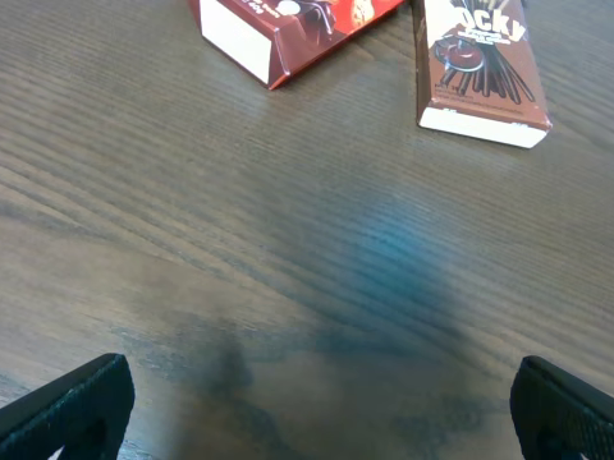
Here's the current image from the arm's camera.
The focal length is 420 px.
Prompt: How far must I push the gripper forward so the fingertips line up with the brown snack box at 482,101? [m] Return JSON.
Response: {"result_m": 0.177}

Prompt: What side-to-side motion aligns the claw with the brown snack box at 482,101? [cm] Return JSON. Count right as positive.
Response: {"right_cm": 9.5}

